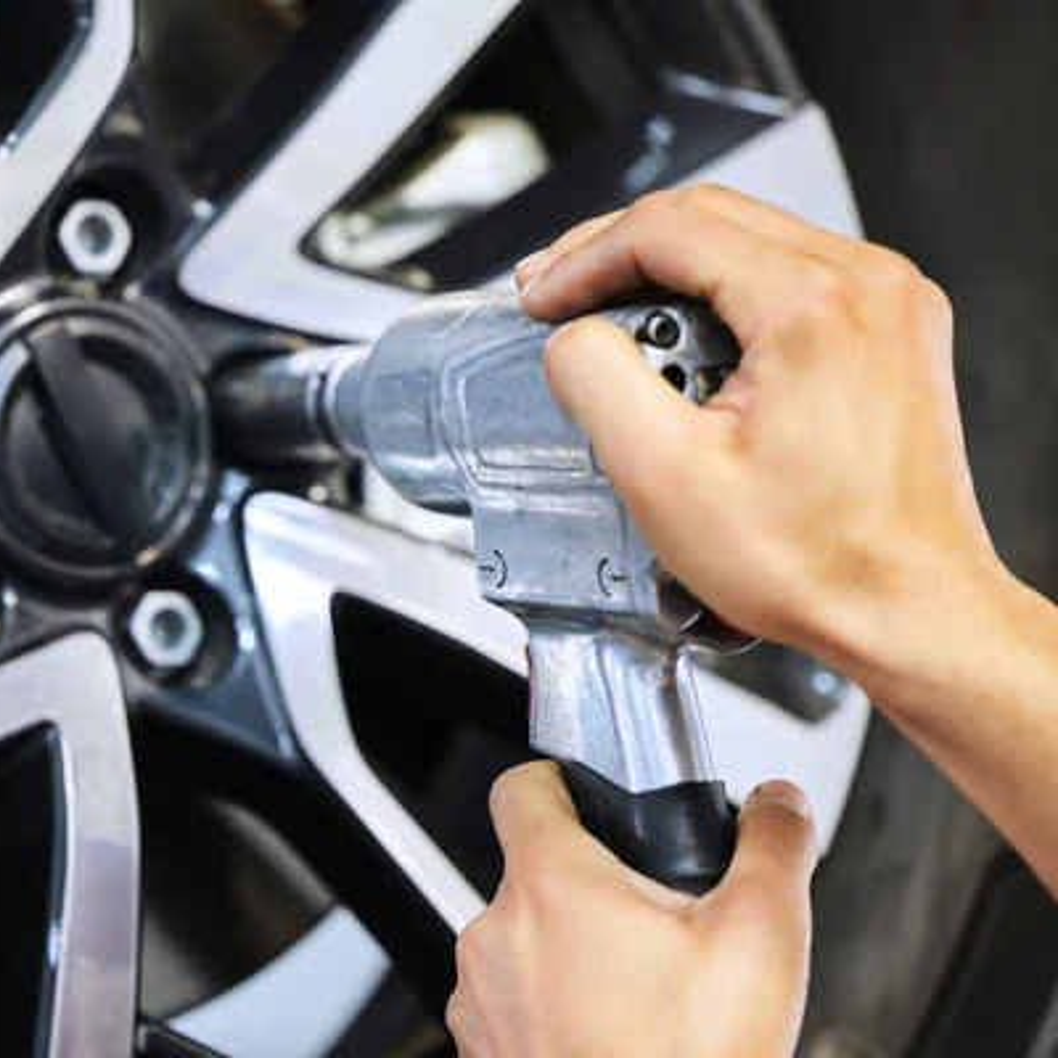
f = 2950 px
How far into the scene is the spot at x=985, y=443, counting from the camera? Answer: about 1029 millimeters
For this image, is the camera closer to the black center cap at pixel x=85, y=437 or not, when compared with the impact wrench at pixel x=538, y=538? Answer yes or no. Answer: no
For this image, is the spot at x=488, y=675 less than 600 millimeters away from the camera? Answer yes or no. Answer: no
